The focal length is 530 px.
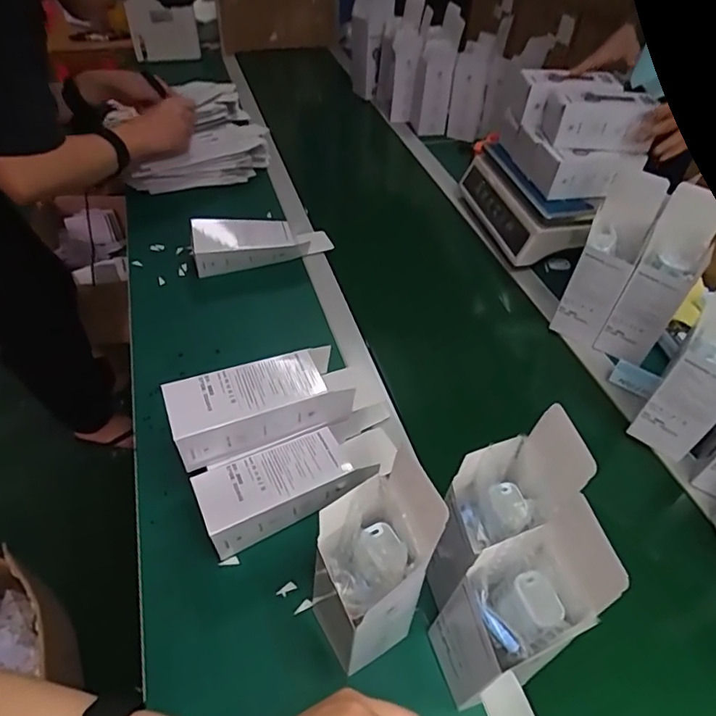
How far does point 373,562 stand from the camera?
0.409 metres

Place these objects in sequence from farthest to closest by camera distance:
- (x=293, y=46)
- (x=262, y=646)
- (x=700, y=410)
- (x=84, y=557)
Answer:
(x=84, y=557) > (x=293, y=46) > (x=700, y=410) > (x=262, y=646)

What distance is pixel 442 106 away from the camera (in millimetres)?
1238

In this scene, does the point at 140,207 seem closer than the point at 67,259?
Yes

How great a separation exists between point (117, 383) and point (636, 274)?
1473 millimetres

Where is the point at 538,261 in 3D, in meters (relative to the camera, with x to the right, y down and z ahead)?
(0.314, -0.168, 0.920)

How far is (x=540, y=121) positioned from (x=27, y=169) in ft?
2.729

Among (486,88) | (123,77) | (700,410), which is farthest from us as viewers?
(486,88)

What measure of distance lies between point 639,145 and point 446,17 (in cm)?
61.5

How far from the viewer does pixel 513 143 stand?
3.177 feet

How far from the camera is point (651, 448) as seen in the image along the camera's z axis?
0.686 meters

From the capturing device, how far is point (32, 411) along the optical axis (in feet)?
5.559

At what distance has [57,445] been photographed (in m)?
1.769

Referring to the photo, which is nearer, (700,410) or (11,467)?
(700,410)

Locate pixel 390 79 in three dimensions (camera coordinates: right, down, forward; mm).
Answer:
(82, -689, 1312)

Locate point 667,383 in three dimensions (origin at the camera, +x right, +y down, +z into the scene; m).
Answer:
(0.374, 0.030, 0.641)

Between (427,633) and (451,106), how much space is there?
1.125 meters

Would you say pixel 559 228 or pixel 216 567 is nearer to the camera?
pixel 216 567

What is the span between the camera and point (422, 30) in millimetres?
1207

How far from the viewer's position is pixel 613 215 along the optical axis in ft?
2.353

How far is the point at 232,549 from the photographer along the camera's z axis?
0.569 metres

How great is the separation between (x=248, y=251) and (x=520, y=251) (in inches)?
17.97

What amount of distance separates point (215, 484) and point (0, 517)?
1698 mm
